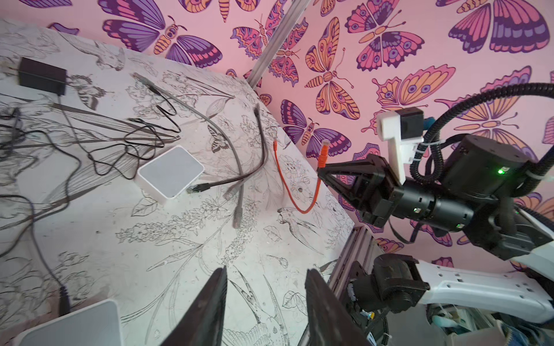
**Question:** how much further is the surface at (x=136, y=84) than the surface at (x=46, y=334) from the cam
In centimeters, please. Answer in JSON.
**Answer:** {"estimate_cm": 26.6}

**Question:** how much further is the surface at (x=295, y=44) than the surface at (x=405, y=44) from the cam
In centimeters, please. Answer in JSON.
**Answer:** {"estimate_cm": 19.1}

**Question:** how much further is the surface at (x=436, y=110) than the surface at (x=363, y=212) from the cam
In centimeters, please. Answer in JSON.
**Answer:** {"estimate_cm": 27.0}

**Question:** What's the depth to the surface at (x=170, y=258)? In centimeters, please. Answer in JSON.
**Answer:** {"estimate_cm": 28.0}

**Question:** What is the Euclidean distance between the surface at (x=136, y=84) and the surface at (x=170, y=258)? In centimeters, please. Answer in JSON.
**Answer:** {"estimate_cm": 36.7}

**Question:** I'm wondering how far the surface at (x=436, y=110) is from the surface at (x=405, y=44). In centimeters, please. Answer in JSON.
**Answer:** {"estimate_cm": 20.2}

